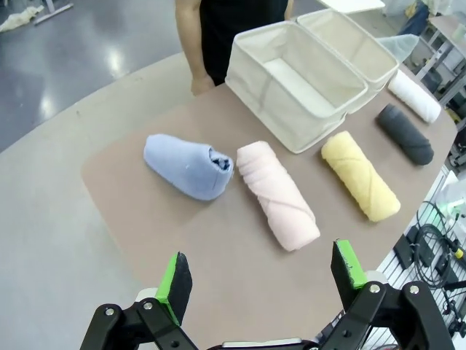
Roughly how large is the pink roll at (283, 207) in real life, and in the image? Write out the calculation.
Actual span ~ 21.6 cm
Endpoints: (247, 145), (306, 244)
Apparent span = sqrt((306 - 247)**2 + (244 - 145)**2) = 115 px
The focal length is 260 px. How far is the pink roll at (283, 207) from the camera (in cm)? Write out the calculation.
Depth = focal length * actual span / apparent span = 260 * 21.6 / 115 = 48.8 cm
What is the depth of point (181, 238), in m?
0.492
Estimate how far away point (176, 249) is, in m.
0.482
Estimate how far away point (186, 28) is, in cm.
66.0
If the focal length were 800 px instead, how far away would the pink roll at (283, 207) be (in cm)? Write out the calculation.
Depth = focal length * actual span / apparent span = 800 * 21.6 / 115 = 150.3 cm
